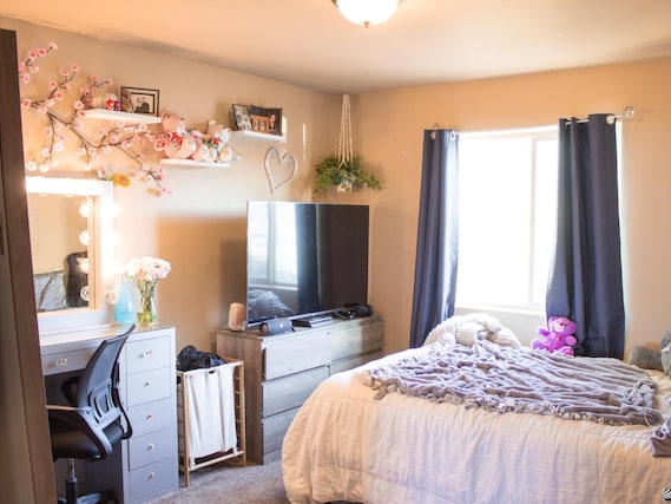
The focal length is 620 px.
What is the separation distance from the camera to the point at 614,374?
10.9 feet

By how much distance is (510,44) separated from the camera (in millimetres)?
3509

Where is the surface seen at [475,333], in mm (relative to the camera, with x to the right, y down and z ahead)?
(875, 508, 3900)

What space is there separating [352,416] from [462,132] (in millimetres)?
2403

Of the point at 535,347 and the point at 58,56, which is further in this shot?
the point at 535,347

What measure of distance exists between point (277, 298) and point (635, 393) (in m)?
2.15

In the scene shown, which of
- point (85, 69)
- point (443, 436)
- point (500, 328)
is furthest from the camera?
point (500, 328)

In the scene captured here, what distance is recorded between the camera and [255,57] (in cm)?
386

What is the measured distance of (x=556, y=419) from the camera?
8.66ft

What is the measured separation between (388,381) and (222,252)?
5.30ft

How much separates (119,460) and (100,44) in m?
2.22

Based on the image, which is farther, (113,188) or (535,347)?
(535,347)

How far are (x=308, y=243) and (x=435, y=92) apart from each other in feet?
4.92

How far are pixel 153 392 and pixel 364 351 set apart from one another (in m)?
1.83

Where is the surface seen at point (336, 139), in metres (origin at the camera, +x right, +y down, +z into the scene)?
(0.01, -0.91, 5.10)

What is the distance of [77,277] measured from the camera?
3339 mm

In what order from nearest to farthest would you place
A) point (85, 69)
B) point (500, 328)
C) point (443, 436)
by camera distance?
1. point (443, 436)
2. point (85, 69)
3. point (500, 328)

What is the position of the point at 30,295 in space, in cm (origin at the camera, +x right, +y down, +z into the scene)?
(-49, 7, 100)

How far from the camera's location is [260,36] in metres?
3.39

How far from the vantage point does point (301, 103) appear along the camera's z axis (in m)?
4.81

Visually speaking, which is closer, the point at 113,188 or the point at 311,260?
the point at 113,188

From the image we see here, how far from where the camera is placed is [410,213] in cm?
481

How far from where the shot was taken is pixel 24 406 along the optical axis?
3.28ft
